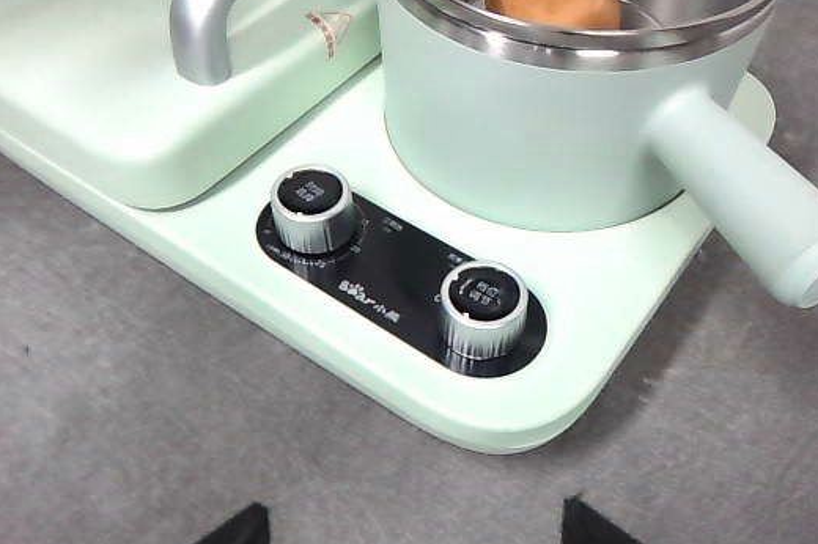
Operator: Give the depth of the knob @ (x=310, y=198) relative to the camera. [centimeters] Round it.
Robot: About 29 cm.
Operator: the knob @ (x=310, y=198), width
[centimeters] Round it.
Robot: Around 3 cm across.
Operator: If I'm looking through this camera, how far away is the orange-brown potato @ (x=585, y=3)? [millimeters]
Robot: I'd estimate 263 mm.
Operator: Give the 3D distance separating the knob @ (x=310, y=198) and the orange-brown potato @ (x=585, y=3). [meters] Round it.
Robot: They're about 0.13 m apart.
